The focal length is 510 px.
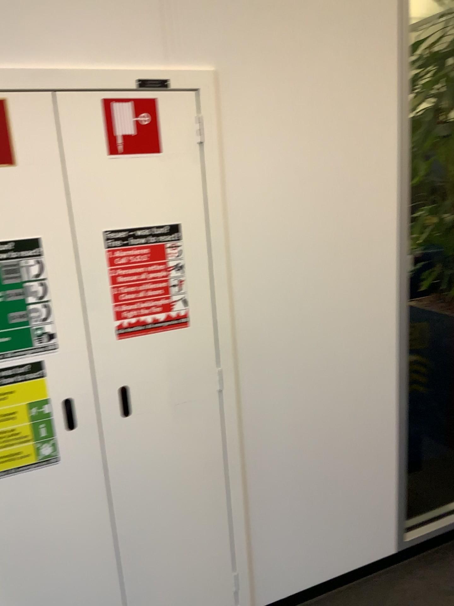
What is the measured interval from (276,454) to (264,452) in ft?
0.15

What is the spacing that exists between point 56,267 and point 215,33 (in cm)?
71

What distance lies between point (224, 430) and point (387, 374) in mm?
601

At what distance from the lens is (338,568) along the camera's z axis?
5.86 feet

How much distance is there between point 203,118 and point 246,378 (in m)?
0.74

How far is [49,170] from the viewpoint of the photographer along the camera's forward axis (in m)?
1.18

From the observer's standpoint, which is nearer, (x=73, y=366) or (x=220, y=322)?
(x=73, y=366)

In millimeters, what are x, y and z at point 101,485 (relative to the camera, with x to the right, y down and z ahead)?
(-339, 514, 1377)

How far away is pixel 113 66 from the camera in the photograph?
1.20 meters

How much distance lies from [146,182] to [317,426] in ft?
3.06

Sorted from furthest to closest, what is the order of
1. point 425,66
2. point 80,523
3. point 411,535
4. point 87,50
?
point 425,66
point 411,535
point 80,523
point 87,50

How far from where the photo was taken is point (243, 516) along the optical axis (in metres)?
1.59

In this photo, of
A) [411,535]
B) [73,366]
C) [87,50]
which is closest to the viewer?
[87,50]

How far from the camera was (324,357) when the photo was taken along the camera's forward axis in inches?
62.6

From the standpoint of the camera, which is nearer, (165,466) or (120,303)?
(120,303)

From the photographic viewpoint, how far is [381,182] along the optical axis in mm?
1549

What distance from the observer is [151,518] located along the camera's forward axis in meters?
1.45

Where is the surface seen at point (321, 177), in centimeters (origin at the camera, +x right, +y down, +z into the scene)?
(28, -35, 147)

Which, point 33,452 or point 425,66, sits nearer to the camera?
point 33,452

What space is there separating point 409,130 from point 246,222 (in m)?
1.38

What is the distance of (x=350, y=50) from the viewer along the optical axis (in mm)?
1425

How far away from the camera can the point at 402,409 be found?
5.81ft

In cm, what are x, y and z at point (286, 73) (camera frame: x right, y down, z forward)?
(16, -60, 137)
